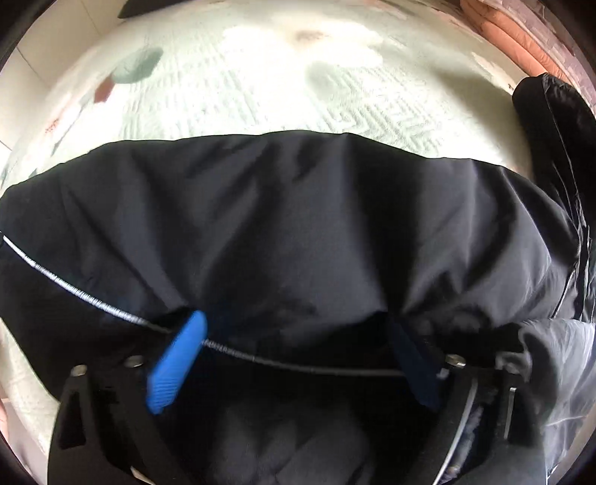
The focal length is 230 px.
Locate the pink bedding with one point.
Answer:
(504,25)

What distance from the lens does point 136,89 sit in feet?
0.436

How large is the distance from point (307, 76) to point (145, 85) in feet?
0.465

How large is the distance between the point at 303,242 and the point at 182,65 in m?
0.194

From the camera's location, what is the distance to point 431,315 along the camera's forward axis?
103 millimetres

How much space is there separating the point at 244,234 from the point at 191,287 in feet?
0.122

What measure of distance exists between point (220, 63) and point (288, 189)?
0.140 meters

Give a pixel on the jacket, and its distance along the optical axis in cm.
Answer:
[290,231], 10.3 cm

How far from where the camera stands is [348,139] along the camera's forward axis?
11.7 cm

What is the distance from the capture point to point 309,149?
0.377 feet

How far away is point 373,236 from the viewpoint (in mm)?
109

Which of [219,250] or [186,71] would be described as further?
[186,71]

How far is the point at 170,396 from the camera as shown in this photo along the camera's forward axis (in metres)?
0.064

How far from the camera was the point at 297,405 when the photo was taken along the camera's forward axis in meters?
0.091

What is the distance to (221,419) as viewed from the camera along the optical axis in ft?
0.272

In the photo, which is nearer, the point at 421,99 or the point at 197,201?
the point at 197,201

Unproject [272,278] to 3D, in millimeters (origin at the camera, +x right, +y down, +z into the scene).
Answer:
(-11, 16, 100)

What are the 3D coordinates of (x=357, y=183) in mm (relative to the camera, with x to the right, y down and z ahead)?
(31, -30, 113)
